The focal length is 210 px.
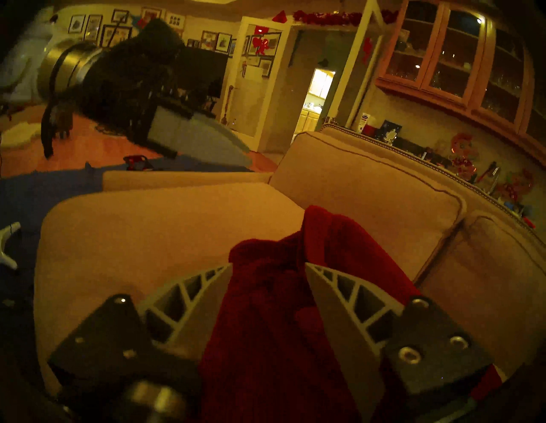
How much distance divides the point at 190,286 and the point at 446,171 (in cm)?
88.9

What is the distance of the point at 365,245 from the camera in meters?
0.184

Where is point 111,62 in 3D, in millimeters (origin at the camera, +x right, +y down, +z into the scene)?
(-140, -131, 149)

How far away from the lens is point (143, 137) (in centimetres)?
14.6

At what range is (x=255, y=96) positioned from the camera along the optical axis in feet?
10.915

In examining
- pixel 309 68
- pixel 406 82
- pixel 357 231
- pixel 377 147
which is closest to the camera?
pixel 357 231

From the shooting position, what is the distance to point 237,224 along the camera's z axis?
0.478 meters

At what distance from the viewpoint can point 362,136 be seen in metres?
0.868

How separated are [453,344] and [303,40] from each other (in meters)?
3.955

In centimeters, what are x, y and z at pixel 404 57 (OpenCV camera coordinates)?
(118.8, -133.4, 152.3)

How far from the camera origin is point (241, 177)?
2.758ft

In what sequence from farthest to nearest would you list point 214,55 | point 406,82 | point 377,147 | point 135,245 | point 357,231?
point 214,55
point 406,82
point 377,147
point 135,245
point 357,231

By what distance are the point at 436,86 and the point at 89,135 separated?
3.888 m

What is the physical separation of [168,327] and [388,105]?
2.514 meters

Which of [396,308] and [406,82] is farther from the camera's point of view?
[406,82]

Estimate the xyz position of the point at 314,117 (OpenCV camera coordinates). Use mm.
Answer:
(802, -1627, 3578)

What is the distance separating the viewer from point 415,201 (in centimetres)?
52.6

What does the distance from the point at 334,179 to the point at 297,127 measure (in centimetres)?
351.1

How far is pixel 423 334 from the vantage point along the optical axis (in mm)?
51

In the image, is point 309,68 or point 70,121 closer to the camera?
point 70,121

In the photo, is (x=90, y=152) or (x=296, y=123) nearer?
(x=90, y=152)

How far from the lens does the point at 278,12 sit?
2.824 meters

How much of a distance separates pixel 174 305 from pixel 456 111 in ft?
6.858
